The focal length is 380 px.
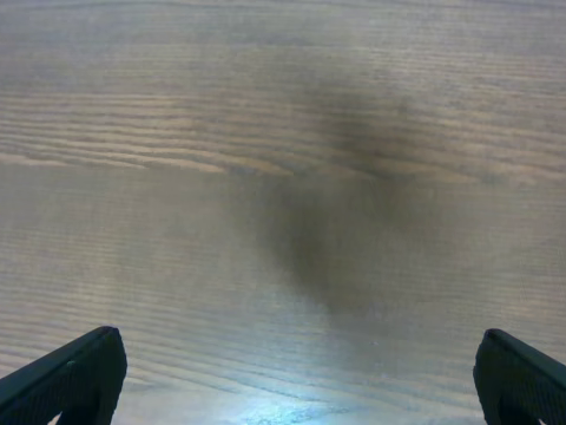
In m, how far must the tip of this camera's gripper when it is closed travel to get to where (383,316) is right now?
0.22

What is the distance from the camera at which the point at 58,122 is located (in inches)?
15.32

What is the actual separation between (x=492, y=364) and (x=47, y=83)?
46.8cm

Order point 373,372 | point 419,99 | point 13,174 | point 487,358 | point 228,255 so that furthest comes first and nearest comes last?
point 13,174 → point 419,99 → point 228,255 → point 373,372 → point 487,358

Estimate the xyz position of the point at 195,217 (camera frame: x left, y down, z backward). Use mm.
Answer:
(77, 5, -338)

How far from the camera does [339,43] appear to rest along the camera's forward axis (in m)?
0.38

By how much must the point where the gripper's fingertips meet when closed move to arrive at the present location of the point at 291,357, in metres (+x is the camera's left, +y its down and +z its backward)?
(-0.004, 0.077, -0.197)

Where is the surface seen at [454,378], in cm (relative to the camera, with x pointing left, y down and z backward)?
(-12.6, 12.1, -27.4)

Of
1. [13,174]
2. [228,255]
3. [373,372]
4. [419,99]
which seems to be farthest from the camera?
[13,174]

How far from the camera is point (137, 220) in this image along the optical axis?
344mm

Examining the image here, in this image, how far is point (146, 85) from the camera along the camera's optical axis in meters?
0.39

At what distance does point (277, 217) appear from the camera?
1.080 feet

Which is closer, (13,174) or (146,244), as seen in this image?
(146,244)

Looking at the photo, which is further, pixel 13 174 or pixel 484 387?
pixel 13 174

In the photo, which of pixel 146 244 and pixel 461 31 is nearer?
pixel 146 244

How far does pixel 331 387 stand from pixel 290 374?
0.03m

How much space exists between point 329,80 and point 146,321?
0.27 m

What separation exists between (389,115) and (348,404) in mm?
245

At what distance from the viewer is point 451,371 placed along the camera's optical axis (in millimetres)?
275

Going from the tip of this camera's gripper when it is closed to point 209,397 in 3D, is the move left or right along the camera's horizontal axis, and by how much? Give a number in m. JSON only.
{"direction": "left", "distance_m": 0.058}

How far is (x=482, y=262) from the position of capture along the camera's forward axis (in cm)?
29.7

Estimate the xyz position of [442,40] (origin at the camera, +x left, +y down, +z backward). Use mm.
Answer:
(-156, -168, -367)

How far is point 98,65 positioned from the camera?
40.7cm

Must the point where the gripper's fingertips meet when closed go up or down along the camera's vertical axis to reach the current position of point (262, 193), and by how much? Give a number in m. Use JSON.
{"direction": "up", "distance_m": 0.051}

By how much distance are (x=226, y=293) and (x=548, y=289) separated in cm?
25.2

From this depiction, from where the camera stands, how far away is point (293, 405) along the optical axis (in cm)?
28.1

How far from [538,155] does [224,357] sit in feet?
1.02
